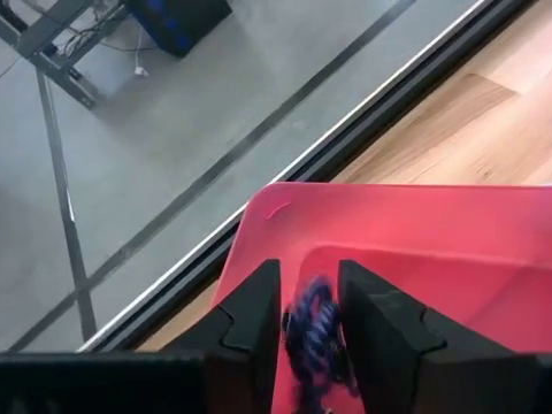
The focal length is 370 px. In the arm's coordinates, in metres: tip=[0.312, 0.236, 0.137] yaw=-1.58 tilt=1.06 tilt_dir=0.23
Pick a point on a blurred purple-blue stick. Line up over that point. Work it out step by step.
Blurred purple-blue stick: pixel (309, 335)
Spot straight below the gripper: (386, 378)
Offset right in the picture ≈ -0.002 m
Offset up in the picture ≈ -0.018 m (measured parallel to the ground, though from here the point appears above the landing spot)
Picture right, in the arm's axes = (cos(yaw), sin(yaw)) = (cos(-1.58), sin(-1.58)) = (-0.009, -1.000)
Picture up, in the arm's axes = (-sin(yaw), cos(yaw)) = (1.000, -0.009)
Move = offset right · picture right + offset up · picture up = -0.002 · (-0.009, -1.000) + (-0.018) · (1.000, -0.009) = (-0.018, 0.002) m
New position = tip + move = (0.312, 0.236) + (-0.018, 0.002) = (0.294, 0.238) m
Distance to move = √((-0.018)² + 0.002²) = 0.018 m
Lined up before the move (within 0.02 m)? 0.018 < 0.02, so yes
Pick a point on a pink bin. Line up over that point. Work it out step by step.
Pink bin: pixel (445, 246)
Spot straight below the gripper: (386, 378)
Offset right in the picture ≈ 0.048 m
Offset up in the picture ≈ 0.064 m
Picture right, in the arm's axes = (cos(yaw), sin(yaw)) = (cos(-1.58), sin(-1.58)) = (-0.009, -1.000)
Picture up, in the arm's axes = (-sin(yaw), cos(yaw)) = (1.000, -0.009)
Move = offset right · picture right + offset up · picture up = 0.048 · (-0.009, -1.000) + 0.064 · (1.000, -0.009) = (0.064, -0.049) m
New position = tip + move = (0.312, 0.236) + (0.064, -0.049) = (0.376, 0.187) m
Distance to move = √(0.064² + (-0.049)²) = 0.081 m
Lined up before the move (within 0.02 m)? 0.081 ≥ 0.02, so no
